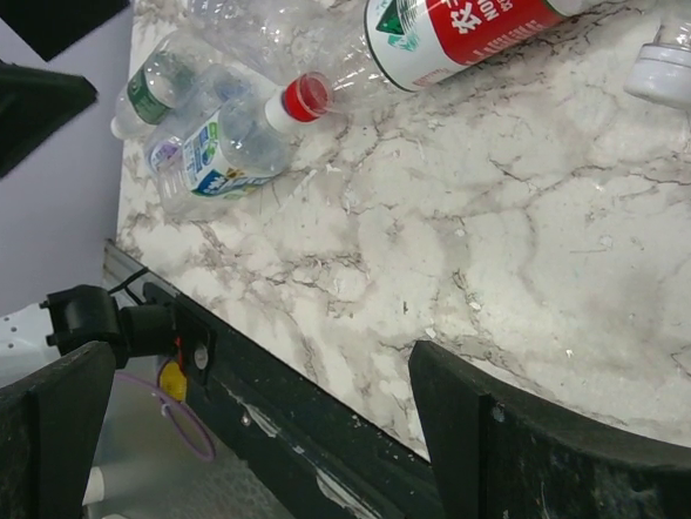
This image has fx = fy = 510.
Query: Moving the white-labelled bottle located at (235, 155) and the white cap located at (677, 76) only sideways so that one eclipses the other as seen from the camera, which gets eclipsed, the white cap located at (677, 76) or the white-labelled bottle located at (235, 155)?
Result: The white-labelled bottle.
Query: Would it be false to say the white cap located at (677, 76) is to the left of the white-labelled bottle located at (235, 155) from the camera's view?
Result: Yes.
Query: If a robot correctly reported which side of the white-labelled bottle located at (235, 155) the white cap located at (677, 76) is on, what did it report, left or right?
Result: Right.
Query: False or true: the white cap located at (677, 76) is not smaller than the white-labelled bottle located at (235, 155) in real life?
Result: False.
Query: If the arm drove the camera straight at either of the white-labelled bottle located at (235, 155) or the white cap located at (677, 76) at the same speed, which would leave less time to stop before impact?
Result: The white cap.
